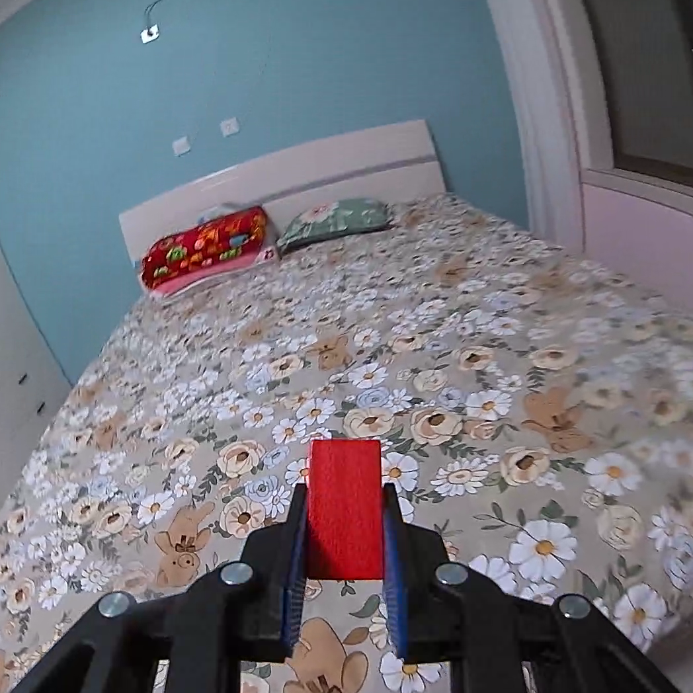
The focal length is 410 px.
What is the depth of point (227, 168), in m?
1.859
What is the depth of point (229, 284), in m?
1.672
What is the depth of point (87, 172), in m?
1.690
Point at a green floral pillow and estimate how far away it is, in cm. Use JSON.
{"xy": [338, 219], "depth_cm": 174.2}
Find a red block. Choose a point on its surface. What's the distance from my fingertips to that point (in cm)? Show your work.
Where the fingertips would meet: at (347, 503), depth ≈ 13.1 cm
Red block: at (345, 529), depth ≈ 10.0 cm
Forward = object depth - fingertip depth = 10.0 - 13.1 = -3.1 cm
Right of the fingertips ≈ -0.1 cm
Down from the fingertips ≈ -0.1 cm
Total distance = √(forward² + right² + down²) = √((-3.1)² + (-0.1)² + (-0.1)²) = 3.1 cm
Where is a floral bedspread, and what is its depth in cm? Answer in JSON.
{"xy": [533, 395], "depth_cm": 62.7}
